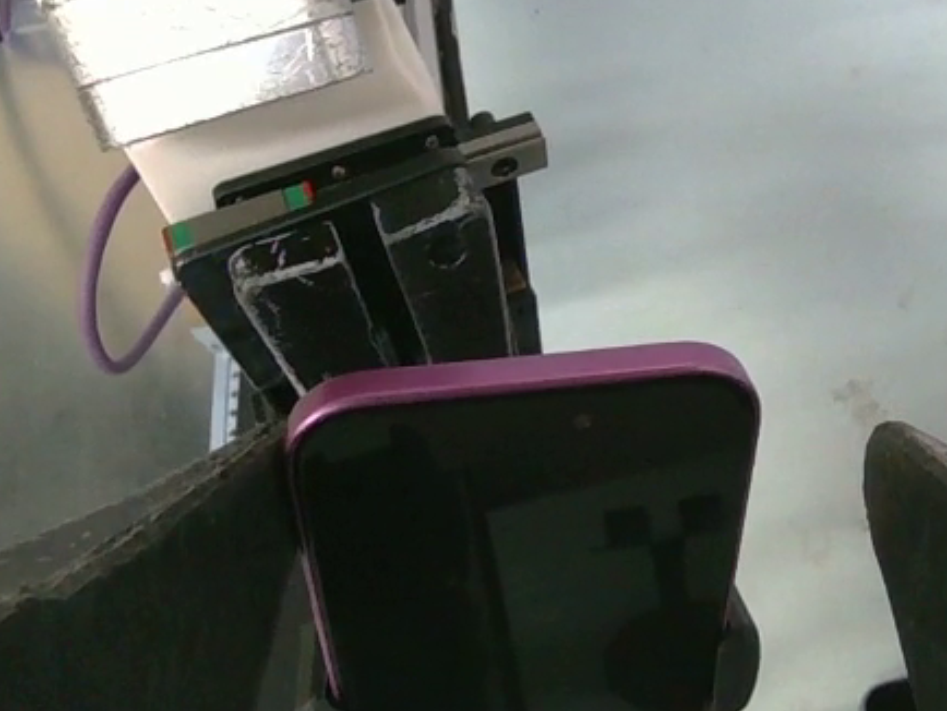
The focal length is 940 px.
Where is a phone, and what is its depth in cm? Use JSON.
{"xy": [522, 485], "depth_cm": 14.1}
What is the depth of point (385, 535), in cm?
14.1
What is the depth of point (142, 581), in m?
0.096
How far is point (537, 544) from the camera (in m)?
0.146
